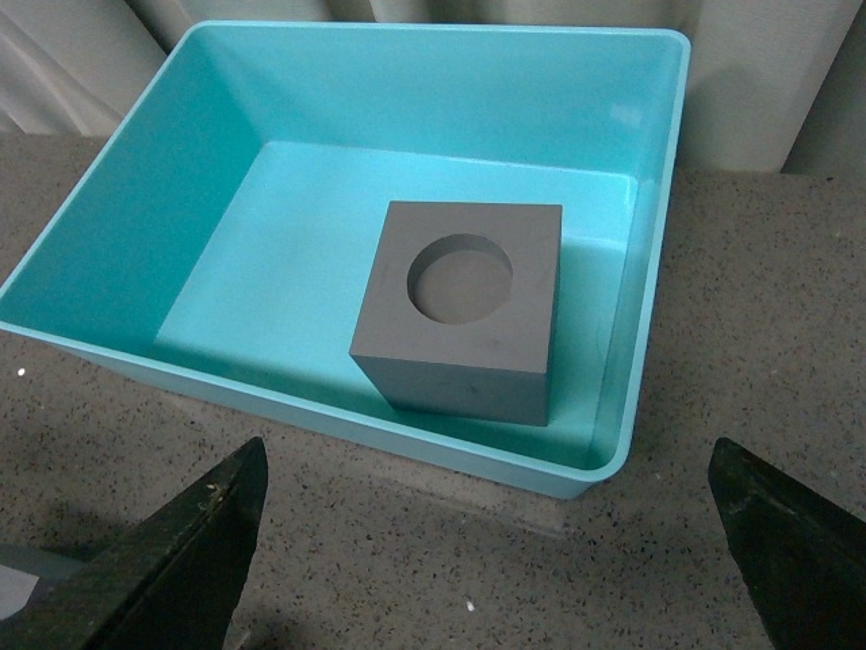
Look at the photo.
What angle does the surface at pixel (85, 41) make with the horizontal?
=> 87°
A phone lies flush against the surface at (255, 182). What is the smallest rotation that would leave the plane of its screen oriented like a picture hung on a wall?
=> 88°
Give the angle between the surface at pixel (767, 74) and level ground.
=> 88°
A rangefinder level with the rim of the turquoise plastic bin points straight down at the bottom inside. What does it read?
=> 0.10 meters
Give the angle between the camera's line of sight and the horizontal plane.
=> 60°
